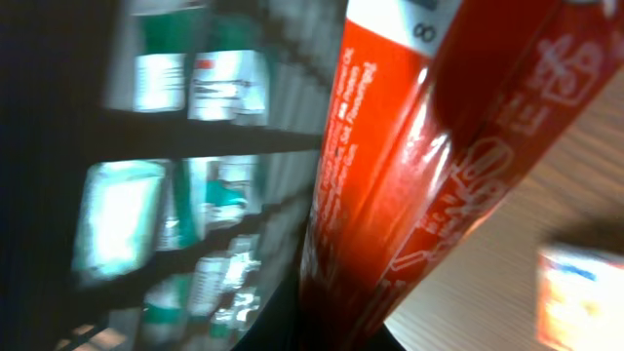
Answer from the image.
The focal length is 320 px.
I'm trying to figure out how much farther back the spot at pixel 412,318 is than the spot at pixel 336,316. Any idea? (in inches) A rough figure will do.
Around 8 in.
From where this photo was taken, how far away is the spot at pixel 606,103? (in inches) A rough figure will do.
Around 9 in.
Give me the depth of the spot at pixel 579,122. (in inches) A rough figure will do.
Around 9 in.
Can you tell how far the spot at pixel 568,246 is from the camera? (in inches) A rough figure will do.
Around 9 in.
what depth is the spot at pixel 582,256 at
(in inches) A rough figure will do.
Around 9 in.
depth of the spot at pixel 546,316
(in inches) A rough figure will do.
Around 10 in.
